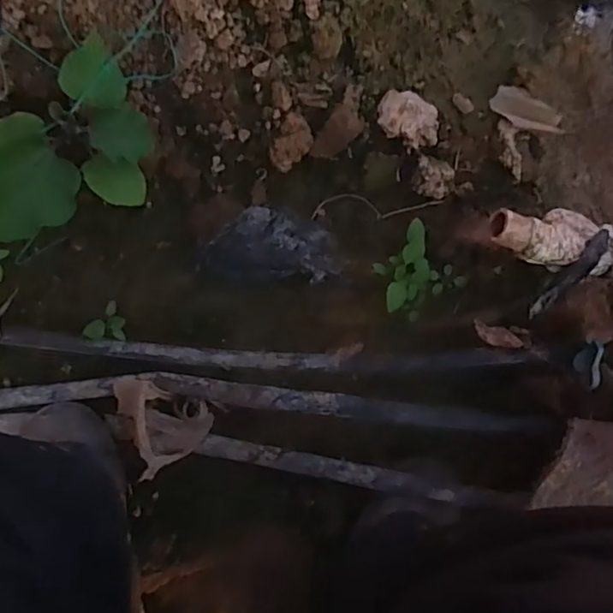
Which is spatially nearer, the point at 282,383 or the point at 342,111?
the point at 342,111

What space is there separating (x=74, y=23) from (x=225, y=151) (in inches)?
6.28

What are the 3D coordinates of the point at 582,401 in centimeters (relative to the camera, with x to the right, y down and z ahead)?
(26.3, 9.0, 54.0)

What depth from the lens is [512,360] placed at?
19.88 inches

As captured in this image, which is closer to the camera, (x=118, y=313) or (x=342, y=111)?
(x=342, y=111)

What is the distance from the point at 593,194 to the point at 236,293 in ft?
1.276

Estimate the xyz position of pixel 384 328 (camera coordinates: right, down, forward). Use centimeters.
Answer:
(7.9, 2.2, 57.3)

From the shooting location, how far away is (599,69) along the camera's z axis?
606 mm

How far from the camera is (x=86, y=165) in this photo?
47.8 centimetres

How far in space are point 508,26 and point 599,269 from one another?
0.293m

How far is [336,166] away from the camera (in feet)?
1.819

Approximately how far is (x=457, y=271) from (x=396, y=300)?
0.074 m

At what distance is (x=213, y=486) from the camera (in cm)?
56.7

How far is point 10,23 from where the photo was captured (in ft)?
1.482

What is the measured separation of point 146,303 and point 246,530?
0.249 m

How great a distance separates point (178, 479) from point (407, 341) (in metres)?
0.264

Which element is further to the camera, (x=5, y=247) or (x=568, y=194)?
(x=568, y=194)

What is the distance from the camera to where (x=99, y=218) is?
0.554 metres

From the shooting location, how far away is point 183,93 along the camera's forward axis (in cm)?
51.1

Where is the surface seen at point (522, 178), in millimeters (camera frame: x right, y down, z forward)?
(217, -128, 568)

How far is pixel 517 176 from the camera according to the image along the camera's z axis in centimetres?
54.3
